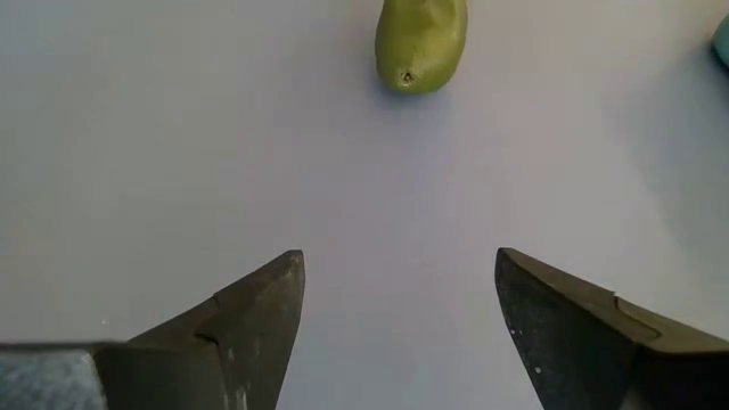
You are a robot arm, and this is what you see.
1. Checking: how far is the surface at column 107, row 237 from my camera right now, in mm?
180
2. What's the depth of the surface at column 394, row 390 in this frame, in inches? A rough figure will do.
6
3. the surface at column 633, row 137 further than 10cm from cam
yes
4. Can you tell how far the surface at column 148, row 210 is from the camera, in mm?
187
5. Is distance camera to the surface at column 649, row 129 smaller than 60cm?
yes
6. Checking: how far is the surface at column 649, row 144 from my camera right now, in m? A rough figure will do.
0.23
